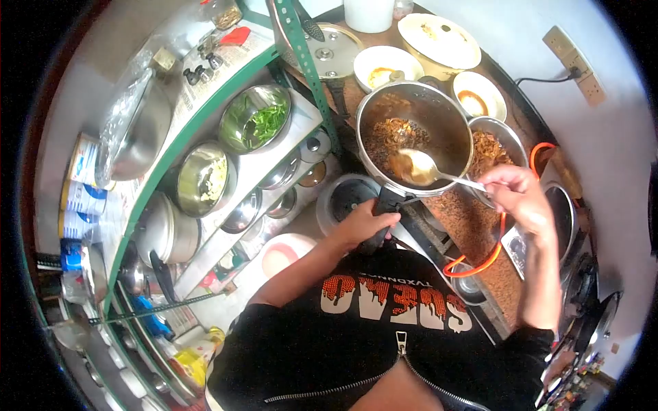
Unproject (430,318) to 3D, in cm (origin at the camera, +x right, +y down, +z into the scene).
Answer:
(11.3, 14.2, 22.8)

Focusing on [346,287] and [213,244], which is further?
[213,244]

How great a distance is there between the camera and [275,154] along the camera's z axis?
0.68m

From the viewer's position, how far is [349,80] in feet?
1.83

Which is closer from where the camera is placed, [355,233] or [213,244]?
[355,233]

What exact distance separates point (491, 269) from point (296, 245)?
77.8 cm

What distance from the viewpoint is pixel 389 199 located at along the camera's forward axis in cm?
39.7

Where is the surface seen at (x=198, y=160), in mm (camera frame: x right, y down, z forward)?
(-544, -179, 655)

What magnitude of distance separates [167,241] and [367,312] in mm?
628

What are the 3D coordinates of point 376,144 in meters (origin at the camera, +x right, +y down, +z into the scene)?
(0.092, -0.168, 0.544)

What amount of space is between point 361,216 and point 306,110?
49.2cm

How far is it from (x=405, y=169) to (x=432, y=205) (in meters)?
0.32

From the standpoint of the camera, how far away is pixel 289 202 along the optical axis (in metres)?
1.11

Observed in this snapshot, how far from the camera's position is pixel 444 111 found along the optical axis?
1.686 ft

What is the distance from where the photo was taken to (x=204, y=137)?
0.66 meters

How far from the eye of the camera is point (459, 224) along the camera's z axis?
0.53m

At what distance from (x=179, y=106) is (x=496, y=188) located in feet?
1.82

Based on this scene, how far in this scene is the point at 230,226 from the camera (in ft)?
2.85

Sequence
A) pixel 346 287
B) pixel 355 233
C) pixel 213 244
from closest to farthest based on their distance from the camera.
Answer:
1. pixel 346 287
2. pixel 355 233
3. pixel 213 244

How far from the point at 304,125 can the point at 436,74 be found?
46.0 cm

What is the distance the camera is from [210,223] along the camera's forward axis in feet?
2.22

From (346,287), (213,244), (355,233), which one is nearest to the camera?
(346,287)
